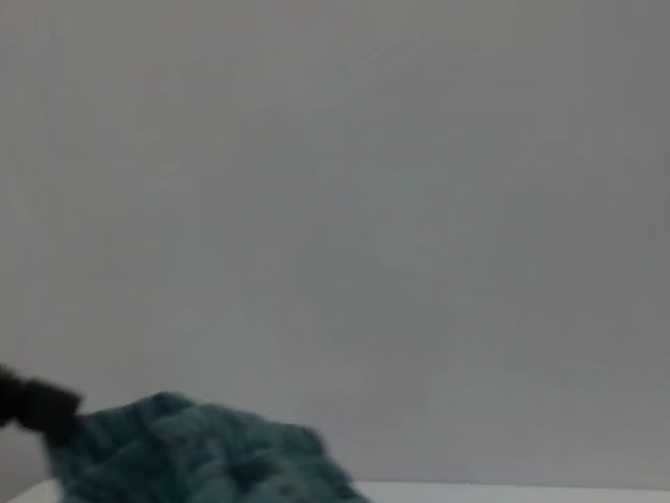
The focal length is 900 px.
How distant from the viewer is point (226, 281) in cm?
53.8

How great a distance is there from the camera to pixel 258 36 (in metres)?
0.46

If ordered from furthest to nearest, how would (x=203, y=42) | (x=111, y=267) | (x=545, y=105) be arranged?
(x=111, y=267) → (x=203, y=42) → (x=545, y=105)

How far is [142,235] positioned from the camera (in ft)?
1.83

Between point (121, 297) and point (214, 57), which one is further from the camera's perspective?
point (121, 297)

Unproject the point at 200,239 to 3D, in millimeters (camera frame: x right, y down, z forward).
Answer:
(-79, -7, 536)

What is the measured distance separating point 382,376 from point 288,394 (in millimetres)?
72

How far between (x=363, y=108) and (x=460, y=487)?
0.725ft

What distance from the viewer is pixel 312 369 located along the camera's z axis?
1.744 ft

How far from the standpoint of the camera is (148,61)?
19.82 inches

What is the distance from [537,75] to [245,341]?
0.814 feet

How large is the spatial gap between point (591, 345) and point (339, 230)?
143 millimetres

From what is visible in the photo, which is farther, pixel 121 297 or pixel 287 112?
pixel 121 297

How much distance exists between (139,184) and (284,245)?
0.10 m

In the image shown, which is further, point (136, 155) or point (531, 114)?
point (136, 155)

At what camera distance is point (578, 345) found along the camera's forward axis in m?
0.43

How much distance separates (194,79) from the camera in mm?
493

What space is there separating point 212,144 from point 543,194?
18.8 centimetres

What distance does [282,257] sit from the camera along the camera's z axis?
1.671 ft

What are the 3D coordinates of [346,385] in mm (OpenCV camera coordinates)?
(7, 78, 524)

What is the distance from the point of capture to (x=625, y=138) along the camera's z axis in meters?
0.38

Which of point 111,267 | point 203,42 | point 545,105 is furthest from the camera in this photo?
point 111,267

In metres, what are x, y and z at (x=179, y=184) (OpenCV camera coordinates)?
(-0.089, -0.039, 0.527)
